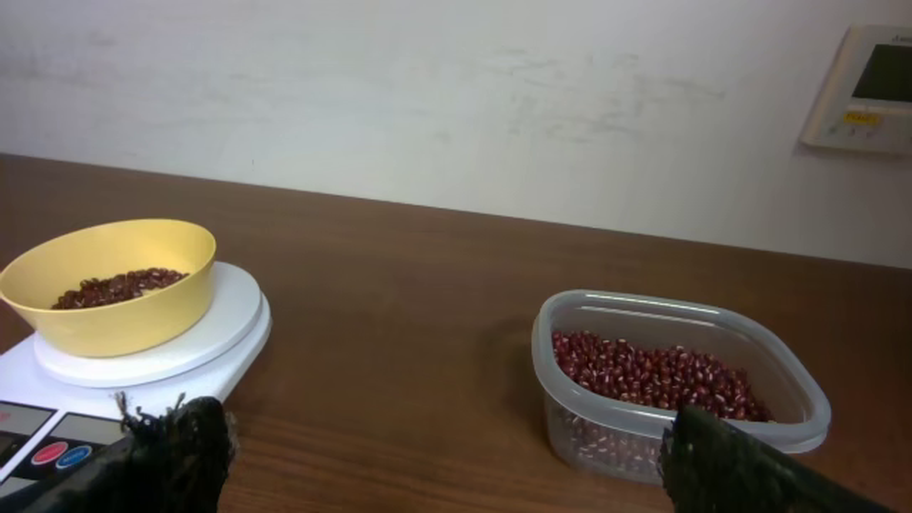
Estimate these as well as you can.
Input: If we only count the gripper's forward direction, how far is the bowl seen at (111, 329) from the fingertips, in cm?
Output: 15.2 centimeters
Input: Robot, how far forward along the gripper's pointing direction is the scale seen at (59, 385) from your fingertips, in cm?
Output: 15.1 centimeters
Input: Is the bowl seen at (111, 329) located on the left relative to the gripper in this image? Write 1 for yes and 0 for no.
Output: 1
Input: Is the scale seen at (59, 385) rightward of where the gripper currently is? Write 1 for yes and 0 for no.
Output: 0
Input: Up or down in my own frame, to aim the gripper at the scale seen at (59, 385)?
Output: down
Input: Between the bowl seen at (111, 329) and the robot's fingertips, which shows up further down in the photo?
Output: the robot's fingertips
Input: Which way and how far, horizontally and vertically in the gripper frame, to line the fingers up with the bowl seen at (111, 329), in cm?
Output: 20.0 centimeters to the left, then 7.9 centimeters down
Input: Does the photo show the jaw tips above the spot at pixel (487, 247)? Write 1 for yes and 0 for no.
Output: 0
